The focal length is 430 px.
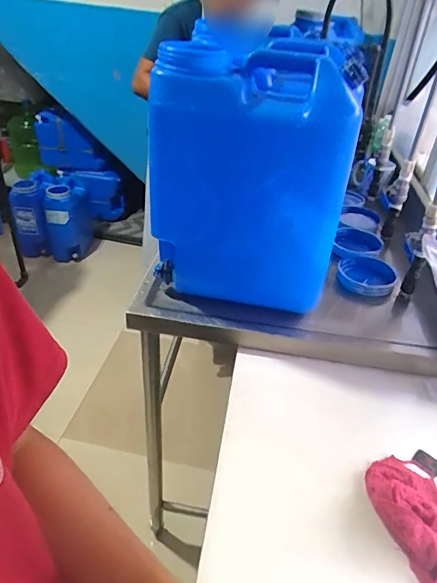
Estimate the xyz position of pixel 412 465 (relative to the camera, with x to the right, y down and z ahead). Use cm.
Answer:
(28.2, 25.4, 63.2)

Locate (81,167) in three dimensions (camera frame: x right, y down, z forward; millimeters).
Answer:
(-834, -756, 2641)

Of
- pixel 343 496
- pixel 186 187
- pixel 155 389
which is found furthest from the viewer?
pixel 155 389

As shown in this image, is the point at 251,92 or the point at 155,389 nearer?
the point at 251,92

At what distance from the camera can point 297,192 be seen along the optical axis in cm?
71.4

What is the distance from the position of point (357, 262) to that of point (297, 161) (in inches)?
15.69

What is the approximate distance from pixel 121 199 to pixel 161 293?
2.12 m

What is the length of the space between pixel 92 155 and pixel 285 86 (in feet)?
7.11

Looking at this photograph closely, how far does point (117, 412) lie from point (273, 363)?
1925 mm

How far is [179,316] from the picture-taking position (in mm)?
808

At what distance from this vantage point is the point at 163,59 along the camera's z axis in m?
0.67

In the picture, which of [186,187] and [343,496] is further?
[186,187]

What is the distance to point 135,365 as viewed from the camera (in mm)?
2539

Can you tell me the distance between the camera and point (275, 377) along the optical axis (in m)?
0.75

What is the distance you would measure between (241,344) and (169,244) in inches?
8.87

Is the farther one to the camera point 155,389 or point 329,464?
point 155,389

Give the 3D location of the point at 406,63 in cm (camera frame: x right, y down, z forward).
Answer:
(65.3, -79.2, 150.4)

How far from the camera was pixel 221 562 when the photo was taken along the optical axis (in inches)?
20.55

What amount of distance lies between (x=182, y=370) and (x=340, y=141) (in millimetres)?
1443

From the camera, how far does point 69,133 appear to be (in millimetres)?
2628

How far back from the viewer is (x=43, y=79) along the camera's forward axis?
2.34 metres

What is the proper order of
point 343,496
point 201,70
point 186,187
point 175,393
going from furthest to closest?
1. point 175,393
2. point 186,187
3. point 201,70
4. point 343,496

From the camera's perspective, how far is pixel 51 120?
260.9cm
